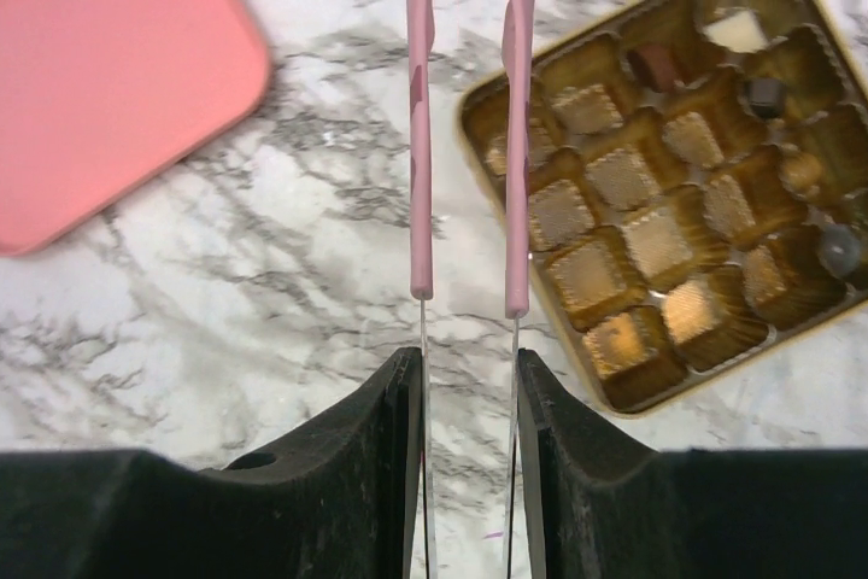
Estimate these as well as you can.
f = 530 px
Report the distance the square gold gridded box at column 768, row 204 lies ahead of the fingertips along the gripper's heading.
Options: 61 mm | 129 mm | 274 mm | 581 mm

129 mm

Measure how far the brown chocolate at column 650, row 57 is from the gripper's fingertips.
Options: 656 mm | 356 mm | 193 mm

193 mm

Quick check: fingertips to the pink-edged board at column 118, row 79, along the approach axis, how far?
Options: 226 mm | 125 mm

226 mm

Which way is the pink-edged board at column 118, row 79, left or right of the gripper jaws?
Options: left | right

left

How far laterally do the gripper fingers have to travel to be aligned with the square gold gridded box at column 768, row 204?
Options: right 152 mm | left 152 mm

right 152 mm

